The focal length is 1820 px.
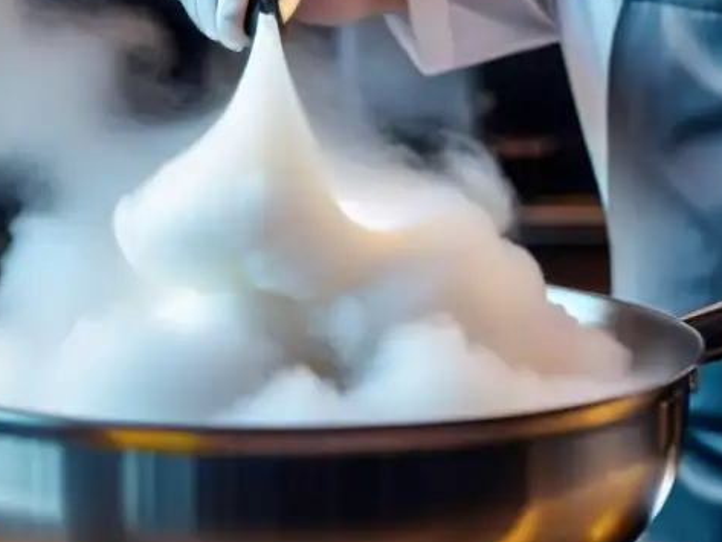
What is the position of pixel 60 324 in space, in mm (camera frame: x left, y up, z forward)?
(230, -41, 1387)

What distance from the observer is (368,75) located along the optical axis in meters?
3.19

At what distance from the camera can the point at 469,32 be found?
2.09 metres

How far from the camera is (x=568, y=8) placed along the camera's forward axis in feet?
6.93

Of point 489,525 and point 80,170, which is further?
point 80,170

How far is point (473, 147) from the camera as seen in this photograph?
132 inches

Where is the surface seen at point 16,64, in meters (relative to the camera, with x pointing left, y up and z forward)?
(0.37, 0.22, 1.91)

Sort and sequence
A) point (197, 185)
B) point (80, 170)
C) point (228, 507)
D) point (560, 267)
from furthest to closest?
point (560, 267)
point (80, 170)
point (197, 185)
point (228, 507)

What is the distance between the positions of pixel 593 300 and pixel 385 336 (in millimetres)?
272

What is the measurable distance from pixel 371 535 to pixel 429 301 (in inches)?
10.3

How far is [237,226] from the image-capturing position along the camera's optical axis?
1.23 meters

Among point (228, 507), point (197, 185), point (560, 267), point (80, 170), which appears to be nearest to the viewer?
point (228, 507)

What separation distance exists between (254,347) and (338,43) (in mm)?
1954

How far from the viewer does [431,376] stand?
1189 mm

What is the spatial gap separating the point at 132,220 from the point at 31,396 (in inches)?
6.2

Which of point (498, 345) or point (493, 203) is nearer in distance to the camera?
point (498, 345)

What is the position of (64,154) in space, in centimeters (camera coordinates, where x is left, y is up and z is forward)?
(31, 12, 186)

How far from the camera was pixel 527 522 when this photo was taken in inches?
42.6

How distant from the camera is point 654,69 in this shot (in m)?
2.03

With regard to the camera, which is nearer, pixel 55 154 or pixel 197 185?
pixel 197 185

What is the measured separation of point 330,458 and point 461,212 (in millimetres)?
377

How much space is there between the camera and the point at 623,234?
212cm

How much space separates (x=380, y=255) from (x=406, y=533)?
0.92 ft
